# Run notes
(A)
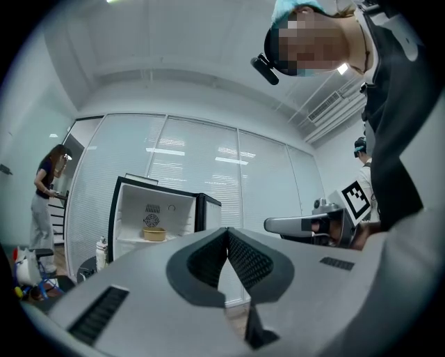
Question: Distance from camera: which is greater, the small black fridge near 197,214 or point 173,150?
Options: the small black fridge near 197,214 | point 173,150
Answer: point 173,150

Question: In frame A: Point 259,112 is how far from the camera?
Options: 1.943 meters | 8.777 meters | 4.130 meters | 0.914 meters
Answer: 1.943 meters

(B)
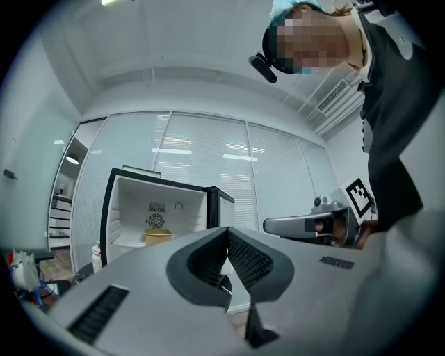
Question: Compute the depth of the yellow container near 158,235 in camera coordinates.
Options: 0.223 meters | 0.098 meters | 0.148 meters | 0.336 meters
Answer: 0.336 meters

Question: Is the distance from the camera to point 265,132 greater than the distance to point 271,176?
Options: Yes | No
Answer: Yes

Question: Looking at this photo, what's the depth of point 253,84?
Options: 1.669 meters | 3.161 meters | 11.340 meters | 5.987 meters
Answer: 1.669 meters

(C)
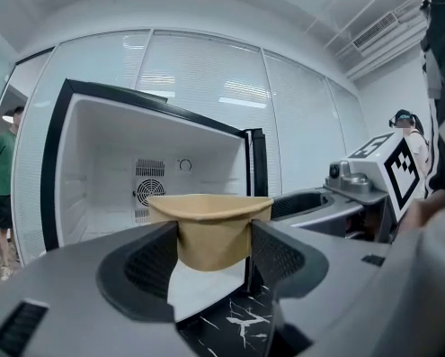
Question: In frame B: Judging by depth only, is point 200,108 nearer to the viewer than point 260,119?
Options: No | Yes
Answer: Yes

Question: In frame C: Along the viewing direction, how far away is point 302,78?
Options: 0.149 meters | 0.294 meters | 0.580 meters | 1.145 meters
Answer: 1.145 meters

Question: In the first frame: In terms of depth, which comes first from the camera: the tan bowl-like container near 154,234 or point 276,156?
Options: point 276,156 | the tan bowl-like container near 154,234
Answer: the tan bowl-like container near 154,234

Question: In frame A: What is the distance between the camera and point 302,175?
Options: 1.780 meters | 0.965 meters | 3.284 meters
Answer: 1.780 meters

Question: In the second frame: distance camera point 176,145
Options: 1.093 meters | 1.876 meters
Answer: 1.093 meters

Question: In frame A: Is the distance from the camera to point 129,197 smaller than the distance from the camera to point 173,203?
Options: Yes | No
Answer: Yes

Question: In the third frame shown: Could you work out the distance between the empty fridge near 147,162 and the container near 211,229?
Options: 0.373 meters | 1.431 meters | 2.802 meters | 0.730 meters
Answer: 0.373 meters

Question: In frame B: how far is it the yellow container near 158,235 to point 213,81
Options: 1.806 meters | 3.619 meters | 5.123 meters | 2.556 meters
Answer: 2.556 meters

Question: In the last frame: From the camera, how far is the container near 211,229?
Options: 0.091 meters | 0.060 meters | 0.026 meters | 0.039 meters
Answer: 0.091 meters

